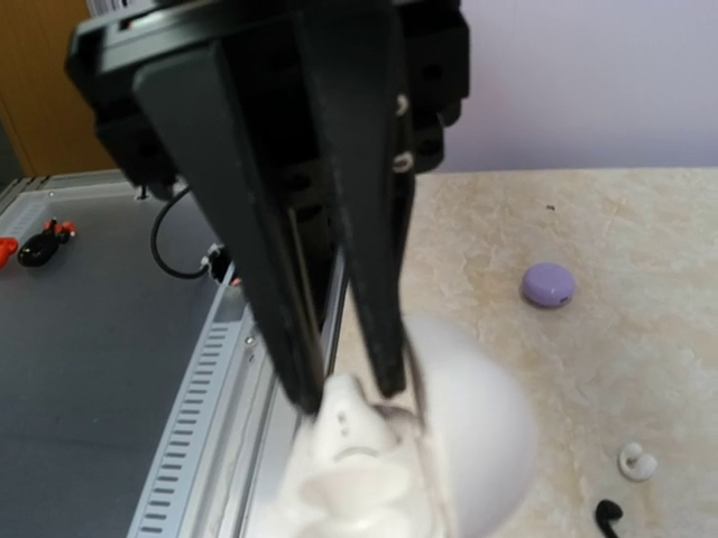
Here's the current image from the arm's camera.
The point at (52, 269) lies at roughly 65.5 cm from the camera.
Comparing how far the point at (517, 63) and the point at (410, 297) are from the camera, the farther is the point at (517, 63).
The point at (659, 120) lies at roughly 69.5 cm from the camera.
